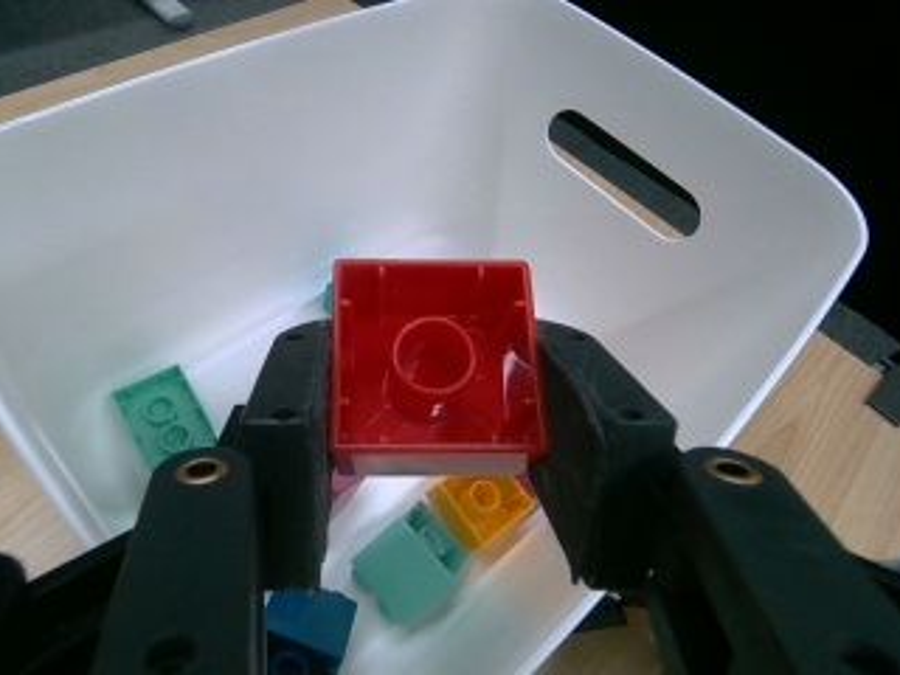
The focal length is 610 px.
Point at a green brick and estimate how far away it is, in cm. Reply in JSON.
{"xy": [161, 412], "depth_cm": 25.0}
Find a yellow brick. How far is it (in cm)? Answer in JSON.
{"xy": [485, 504], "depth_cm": 25.3}
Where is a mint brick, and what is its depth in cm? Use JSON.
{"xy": [409, 558], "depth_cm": 23.6}
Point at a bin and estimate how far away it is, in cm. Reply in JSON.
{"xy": [122, 212], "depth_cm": 20.7}
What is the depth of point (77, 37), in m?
1.435
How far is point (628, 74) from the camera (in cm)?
24.9
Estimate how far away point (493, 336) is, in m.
0.105
